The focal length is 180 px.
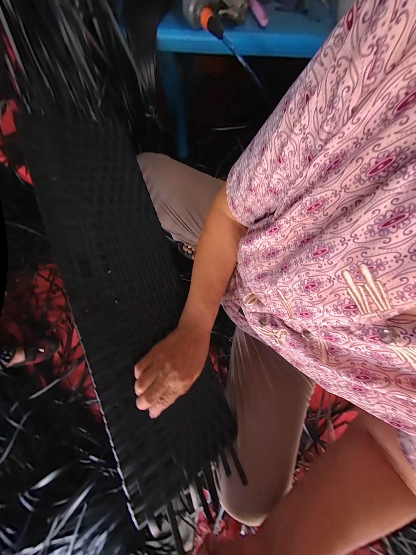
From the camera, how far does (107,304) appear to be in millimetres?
288

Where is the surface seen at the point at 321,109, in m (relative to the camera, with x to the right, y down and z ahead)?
(0.080, -0.118, 0.125)

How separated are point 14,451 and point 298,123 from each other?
124.5 centimetres

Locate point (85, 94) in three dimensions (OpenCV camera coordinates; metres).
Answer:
(-0.344, -0.511, 0.496)

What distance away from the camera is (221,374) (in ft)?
2.402

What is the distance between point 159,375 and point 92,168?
393 mm

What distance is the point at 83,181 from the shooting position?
1.085 feet

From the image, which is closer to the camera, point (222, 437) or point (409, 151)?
point (409, 151)

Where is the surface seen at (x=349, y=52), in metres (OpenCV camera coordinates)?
(0.083, -0.132, 0.104)

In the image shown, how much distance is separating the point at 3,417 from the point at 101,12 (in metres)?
1.311

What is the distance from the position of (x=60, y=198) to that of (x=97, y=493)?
0.935 metres

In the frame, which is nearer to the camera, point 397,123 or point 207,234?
point 397,123

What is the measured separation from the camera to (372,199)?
112mm

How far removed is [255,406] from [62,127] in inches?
25.54

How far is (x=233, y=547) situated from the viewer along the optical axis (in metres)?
0.245

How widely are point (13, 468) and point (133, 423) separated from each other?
0.895 m

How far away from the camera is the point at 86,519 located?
0.599 metres

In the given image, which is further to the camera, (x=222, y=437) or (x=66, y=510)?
(x=66, y=510)

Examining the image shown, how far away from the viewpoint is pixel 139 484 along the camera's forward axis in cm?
25.3

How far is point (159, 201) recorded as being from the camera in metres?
0.452

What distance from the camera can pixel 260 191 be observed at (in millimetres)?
205

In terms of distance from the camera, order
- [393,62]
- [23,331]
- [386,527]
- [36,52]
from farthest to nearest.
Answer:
[23,331] → [36,52] → [386,527] → [393,62]

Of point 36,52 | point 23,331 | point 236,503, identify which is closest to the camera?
point 236,503
